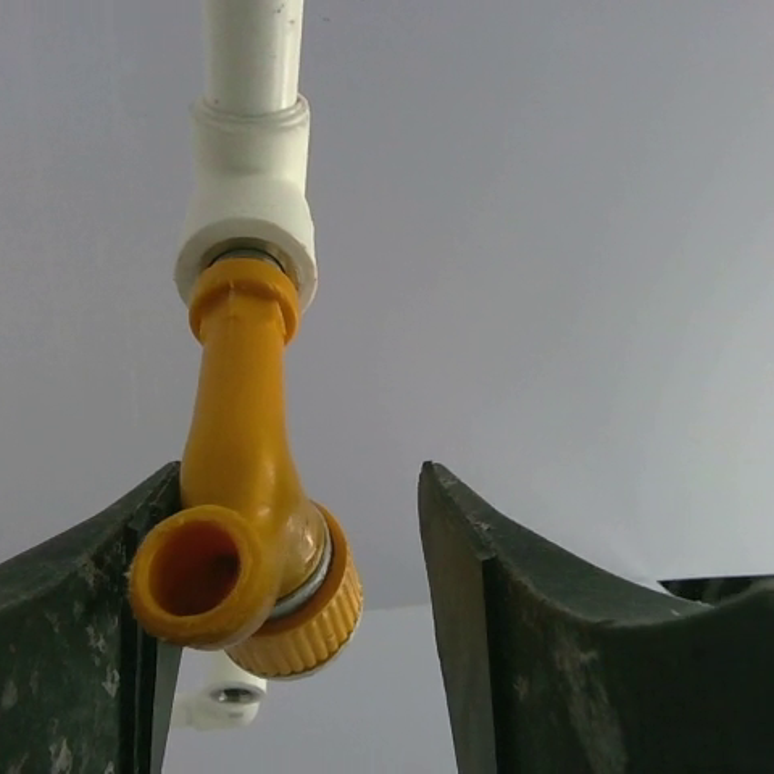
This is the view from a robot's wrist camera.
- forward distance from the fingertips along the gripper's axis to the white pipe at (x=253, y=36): 8.0 cm.
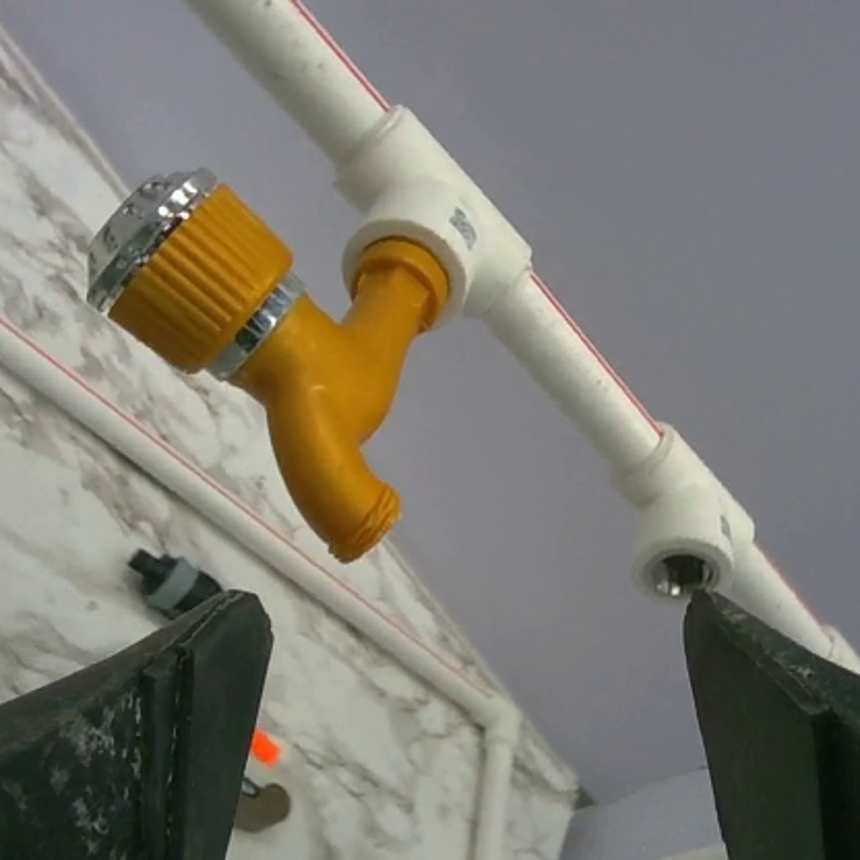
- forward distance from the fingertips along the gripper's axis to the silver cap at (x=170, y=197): 6.9 cm.
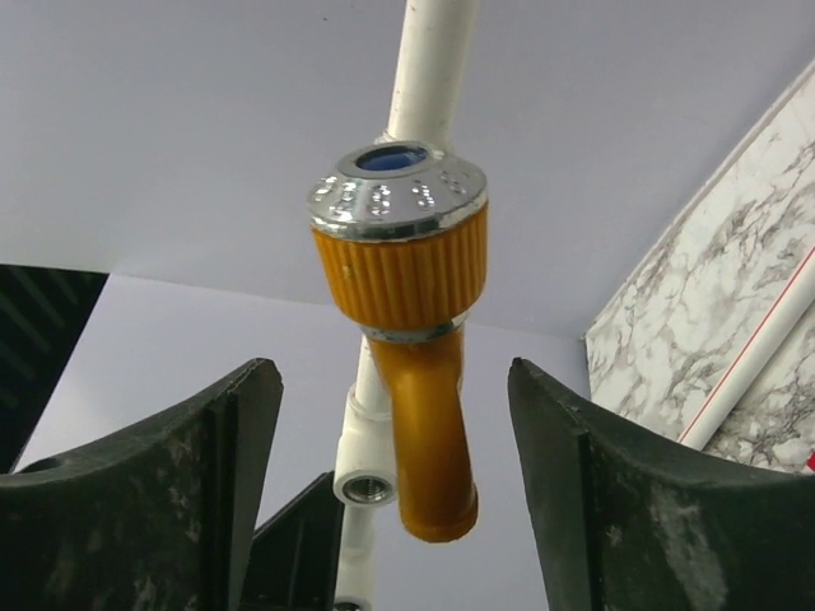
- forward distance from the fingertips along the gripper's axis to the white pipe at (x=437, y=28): 10.1 cm.
